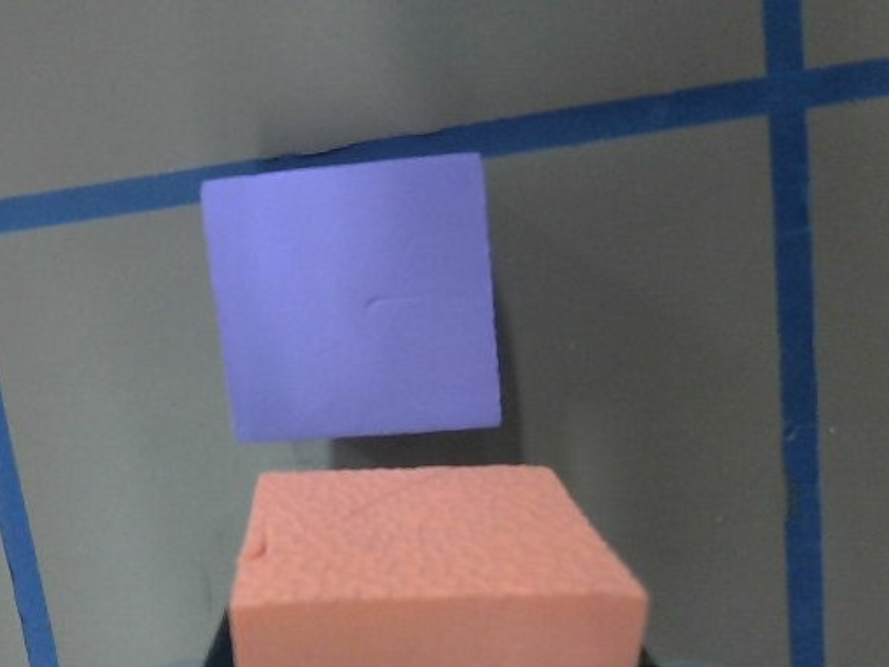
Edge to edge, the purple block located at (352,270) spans 6 cm.
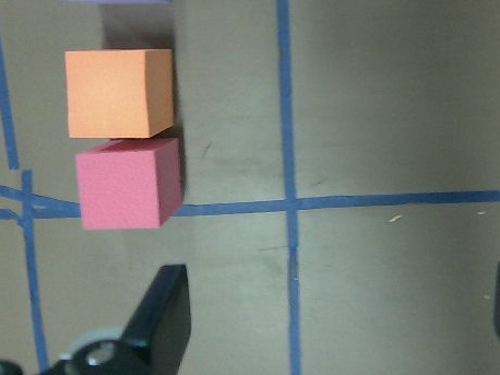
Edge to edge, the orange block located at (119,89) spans 8 cm.
